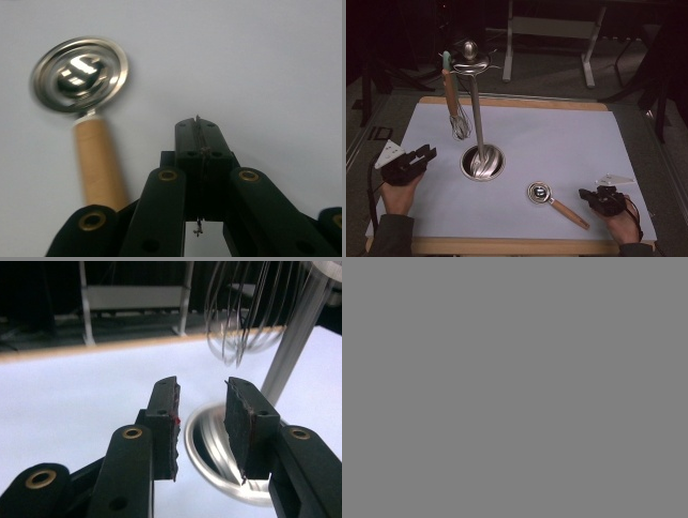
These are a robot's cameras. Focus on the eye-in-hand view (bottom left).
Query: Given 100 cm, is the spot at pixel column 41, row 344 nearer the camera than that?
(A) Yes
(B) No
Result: (B)
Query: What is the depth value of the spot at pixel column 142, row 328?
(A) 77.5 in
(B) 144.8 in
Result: (A)
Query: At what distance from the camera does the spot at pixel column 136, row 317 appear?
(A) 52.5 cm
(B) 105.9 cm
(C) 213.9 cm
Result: (C)
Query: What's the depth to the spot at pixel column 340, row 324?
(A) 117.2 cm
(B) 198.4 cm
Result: (A)
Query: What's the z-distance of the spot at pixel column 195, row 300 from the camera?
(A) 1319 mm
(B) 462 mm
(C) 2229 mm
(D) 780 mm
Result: (C)
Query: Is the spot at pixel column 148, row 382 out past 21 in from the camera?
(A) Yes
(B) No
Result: (B)
